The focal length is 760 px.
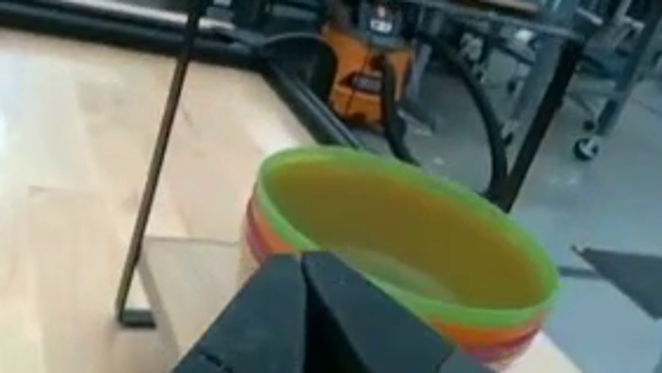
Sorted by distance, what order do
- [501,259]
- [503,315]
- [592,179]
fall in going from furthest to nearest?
[592,179], [501,259], [503,315]

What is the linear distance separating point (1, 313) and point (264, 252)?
15.0 cm

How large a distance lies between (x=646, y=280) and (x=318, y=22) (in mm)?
1490

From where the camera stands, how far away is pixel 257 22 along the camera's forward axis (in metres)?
2.82

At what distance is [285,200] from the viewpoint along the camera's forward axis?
0.32 metres

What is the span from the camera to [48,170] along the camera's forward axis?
1.531 feet

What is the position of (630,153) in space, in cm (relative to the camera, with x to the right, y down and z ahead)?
(150.5, -17.5, 413.2)

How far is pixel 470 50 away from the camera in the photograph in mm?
4052

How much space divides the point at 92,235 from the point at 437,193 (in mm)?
198

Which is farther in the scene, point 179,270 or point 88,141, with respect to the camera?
point 88,141

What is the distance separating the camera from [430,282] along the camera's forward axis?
0.34m

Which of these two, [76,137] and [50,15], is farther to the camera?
[50,15]

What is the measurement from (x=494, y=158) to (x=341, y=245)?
111.63 inches

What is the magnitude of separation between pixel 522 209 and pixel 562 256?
1.000 feet

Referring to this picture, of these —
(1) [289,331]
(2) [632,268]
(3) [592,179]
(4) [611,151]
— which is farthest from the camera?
(4) [611,151]

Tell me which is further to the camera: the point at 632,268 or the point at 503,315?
the point at 632,268

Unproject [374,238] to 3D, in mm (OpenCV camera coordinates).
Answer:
(18, 23, 353)

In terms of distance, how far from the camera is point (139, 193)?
48.0 cm

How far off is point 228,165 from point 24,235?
196mm

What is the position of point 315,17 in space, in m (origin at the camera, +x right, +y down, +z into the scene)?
(-0.070, -0.666, 2.979)

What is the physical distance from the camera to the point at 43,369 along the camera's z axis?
0.32 m

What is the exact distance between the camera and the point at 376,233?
35.2 cm

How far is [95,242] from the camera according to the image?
415mm
